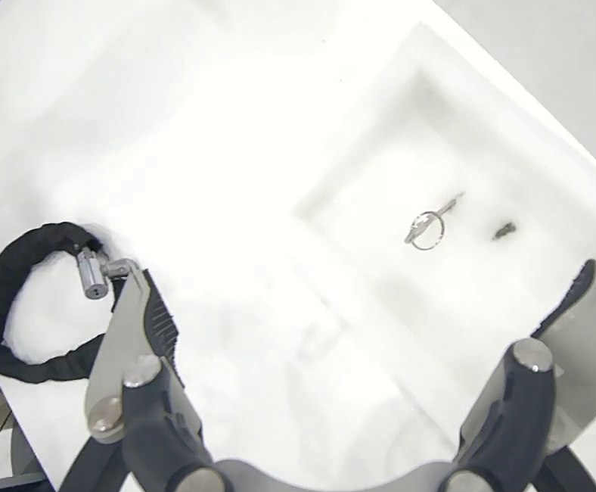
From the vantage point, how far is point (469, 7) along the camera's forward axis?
2.498 feet

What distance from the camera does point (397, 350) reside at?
215mm

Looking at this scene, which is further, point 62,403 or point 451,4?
point 451,4

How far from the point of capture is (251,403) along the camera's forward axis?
314 mm

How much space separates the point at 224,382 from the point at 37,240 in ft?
0.77

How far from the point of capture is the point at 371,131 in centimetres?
26.2

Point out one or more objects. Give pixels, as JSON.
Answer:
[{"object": "ring", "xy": [434, 221]}]

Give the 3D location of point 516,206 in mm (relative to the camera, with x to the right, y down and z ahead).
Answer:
(133, -25, 206)

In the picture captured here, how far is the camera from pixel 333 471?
0.28 m

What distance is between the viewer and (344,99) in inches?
10.78

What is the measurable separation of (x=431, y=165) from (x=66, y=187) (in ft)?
1.19

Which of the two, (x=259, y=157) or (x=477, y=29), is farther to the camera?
(x=477, y=29)

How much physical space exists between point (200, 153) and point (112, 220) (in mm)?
118

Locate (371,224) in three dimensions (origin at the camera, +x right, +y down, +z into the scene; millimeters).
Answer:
(51, -15, 257)

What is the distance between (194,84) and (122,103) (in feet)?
0.28

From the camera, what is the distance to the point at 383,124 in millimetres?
257

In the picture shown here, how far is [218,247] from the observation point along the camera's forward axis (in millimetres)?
324

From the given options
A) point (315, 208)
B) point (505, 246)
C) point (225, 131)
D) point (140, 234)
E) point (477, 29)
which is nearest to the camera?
point (505, 246)
